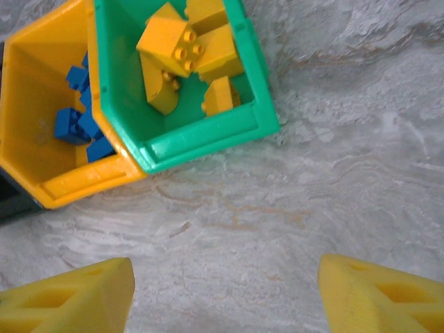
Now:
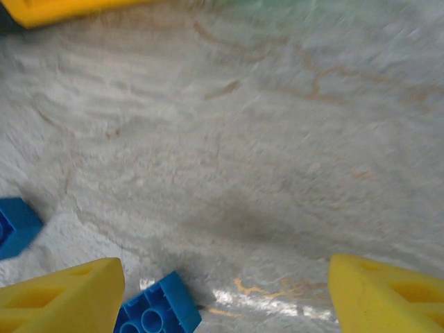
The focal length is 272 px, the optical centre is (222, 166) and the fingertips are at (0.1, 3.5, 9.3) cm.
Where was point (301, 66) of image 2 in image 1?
[224, 207]
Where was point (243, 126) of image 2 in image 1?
[196, 253]
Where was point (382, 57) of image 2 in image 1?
[270, 196]
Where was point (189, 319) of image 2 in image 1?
out of view
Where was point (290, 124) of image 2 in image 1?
[224, 248]
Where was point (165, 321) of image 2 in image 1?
out of view
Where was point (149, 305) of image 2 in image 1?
out of view
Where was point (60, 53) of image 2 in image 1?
[75, 216]
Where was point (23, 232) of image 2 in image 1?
out of view
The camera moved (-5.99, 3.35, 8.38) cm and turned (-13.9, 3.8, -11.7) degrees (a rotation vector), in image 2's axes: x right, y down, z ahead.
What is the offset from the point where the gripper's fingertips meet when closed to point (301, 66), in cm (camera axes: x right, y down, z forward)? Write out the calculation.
Match in image 1: (224, 207)
Lens distortion: small
Corrected for the turn = (224, 207) rotated by (13.9, -3.8, 11.7) degrees = (204, 139)
Parallax in x = 204 − 301 = -97 px
Pixels from centre = 204 − 222 = -18 px
Depth = (focal length × move right − pixels from centre × move ahead) / parallax = (272 × (-5.99) − (-18) × 8.38) / (-97) = (-1629.28 − (-150.84)) / (-97) = -1478.44 / (-97) = 15.2 cm
Right of the camera = (x − centre x) × depth / focal length = (301 − 222) × 15.2 / 272 = 4.4 cm
Down from the camera = (y − centre y) × depth / focal length = (66 − 166) × 15.2 / 272 = -5.6 cm
Offset = (right, down, depth) − fingertips = (4.4, -5.6, 15.2) − (0.1, 3.5, 9.3) = (4.3, -9.1, 5.9) cm
Is that point where the fingertips would close? no
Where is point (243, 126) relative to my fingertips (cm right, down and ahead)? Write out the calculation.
Match in image 1: (196, 253)
Lens distortion: small
Corrected for the turn = (196, 253) rotated by (13.9, -3.8, 11.7) degrees = (169, 177)
Parallax in x = 169 − 243 = -74 px
Pixels from centre = 169 − 222 = -53 px
Depth = (focal length × move right − pixels from centre × move ahead) / parallax = (272 × (-5.99) − (-53) × 8.38) / (-74) = (-1629.28 − (-444.14)) / (-74) = -1185.14 / (-74) = 16.0 cm
Right of the camera = (x − centre x) × depth / focal length = (243 − 222) × 16.0 / 272 = 1.2 cm
Down from the camera = (y − centre y) × depth / focal length = (126 − 166) × 16.0 / 272 = -2.4 cm
Offset = (right, down, depth) − fingertips = (1.2, -2.4, 16.0) − (0.1, 3.5, 9.3) = (1.1, -5.9, 6.7) cm
Is that point where the fingertips would close? no
